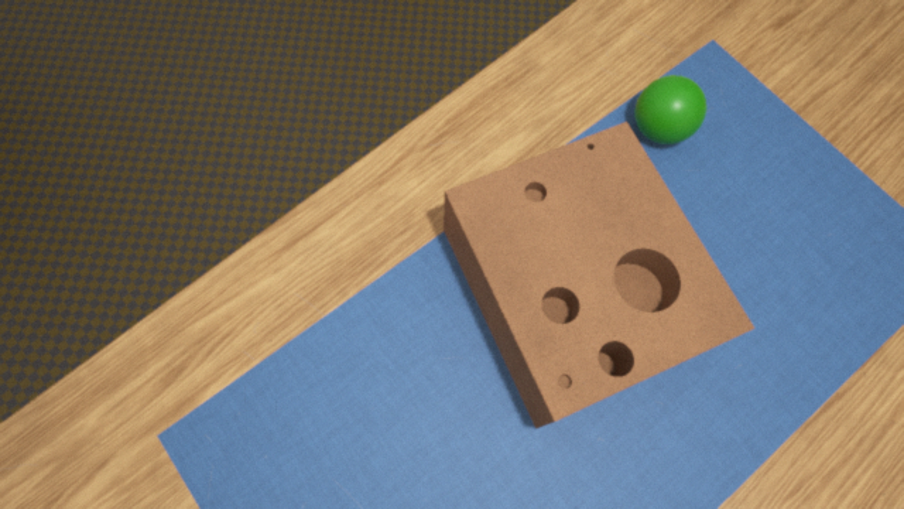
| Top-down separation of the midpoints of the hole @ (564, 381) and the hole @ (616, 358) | 4 cm |
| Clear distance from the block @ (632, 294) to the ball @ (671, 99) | 4 cm |
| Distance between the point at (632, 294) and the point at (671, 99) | 16 cm |
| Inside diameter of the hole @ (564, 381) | 1 cm |
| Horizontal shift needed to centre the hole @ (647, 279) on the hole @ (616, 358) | 6 cm |
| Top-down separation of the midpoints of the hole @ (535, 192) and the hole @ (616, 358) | 13 cm |
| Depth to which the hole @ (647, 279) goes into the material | 3 cm |
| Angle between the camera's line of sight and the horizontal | 70° |
